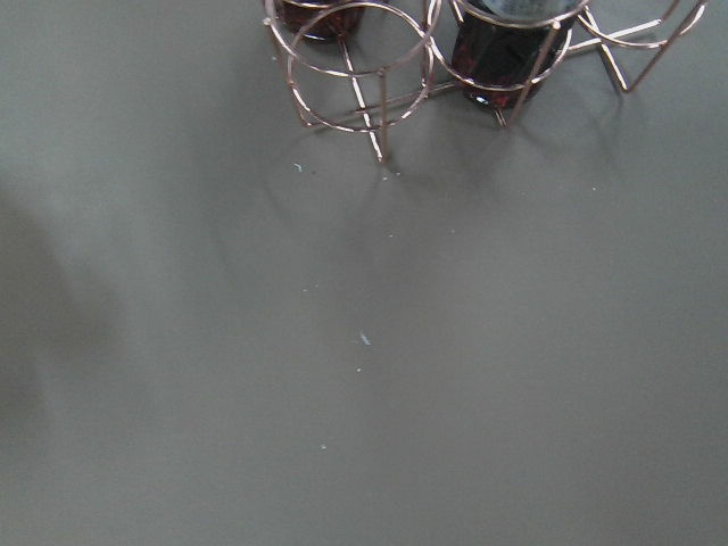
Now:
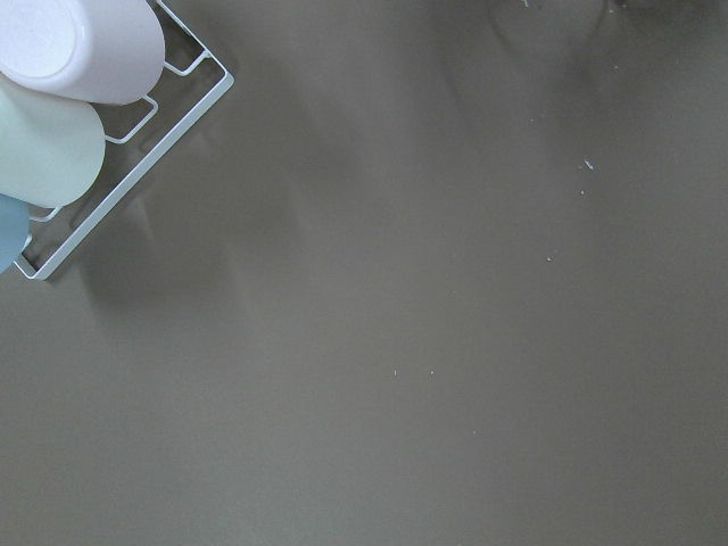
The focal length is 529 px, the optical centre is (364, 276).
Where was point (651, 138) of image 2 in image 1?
[427, 311]
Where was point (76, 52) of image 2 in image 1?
out of view
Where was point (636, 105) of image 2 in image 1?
[412, 276]
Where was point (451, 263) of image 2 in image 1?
[215, 451]
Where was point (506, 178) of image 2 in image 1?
[278, 353]
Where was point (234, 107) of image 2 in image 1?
out of view
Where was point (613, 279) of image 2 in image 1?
[392, 468]
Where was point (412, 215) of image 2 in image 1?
[174, 395]
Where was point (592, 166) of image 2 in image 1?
[367, 341]
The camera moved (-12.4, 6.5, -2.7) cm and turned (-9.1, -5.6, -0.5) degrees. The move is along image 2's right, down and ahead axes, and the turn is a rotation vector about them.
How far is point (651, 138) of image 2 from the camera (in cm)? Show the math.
Same point in image 1: (427, 311)
Lens distortion: small
With the camera's turn undone = (427, 311) rotated by (9.1, 5.6, 0.5) degrees = (481, 227)
Shift in x = 481 - 651 = -170 px
Pixels from centre = 481 - 364 = 117 px
Depth = (focal length * move right - pixels from centre * move ahead) / shift = (529 * (-12.4) - 117 * (-2.7)) / (-170) = (-6559.6 - (-315.9)) / (-170) = -6243.7 / (-170) = 36.7 cm
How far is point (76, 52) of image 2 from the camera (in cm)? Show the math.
Same point in image 1: out of view, so can't triangulate
Estimated depth: about 26.5 cm
